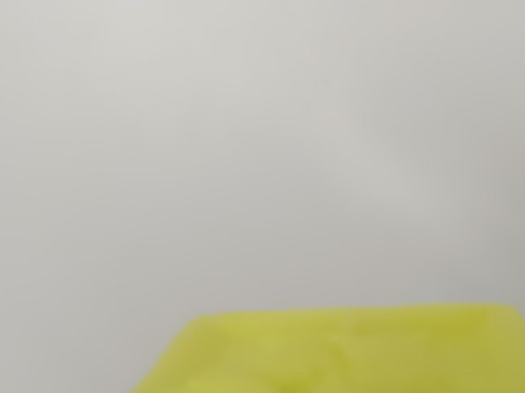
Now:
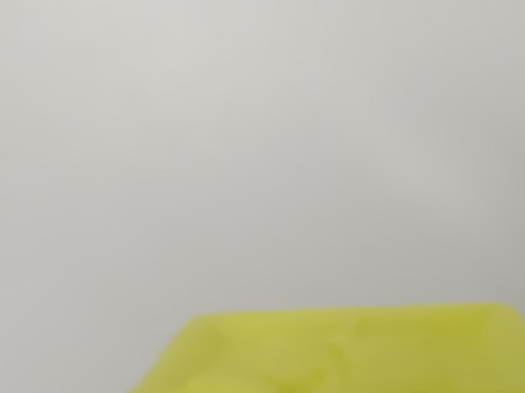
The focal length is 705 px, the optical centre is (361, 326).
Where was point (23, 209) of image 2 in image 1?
out of view
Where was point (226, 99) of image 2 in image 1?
[192, 92]
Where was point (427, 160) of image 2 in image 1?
[443, 168]
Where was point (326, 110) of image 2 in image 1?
[316, 106]
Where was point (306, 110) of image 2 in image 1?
[291, 106]
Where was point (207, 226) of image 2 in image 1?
[169, 249]
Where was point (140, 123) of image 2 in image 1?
[84, 122]
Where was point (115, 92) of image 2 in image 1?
[52, 84]
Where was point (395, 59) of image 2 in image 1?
[403, 41]
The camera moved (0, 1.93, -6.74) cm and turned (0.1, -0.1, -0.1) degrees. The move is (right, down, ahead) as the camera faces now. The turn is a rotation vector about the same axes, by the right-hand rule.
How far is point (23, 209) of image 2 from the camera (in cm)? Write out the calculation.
In image 1: out of view, so can't triangulate
Depth ≈ 35.2 cm
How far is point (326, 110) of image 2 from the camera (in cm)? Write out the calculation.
In image 1: (316, 106)
Lens distortion: small
Corrected for the turn = (316, 106) rotated by (-0.1, 0.1, 0.1) degrees = (318, 107)
Disparity in x = 318 − 326 = -8 px, too small to triangulate
Depth ≈ 33.8 cm
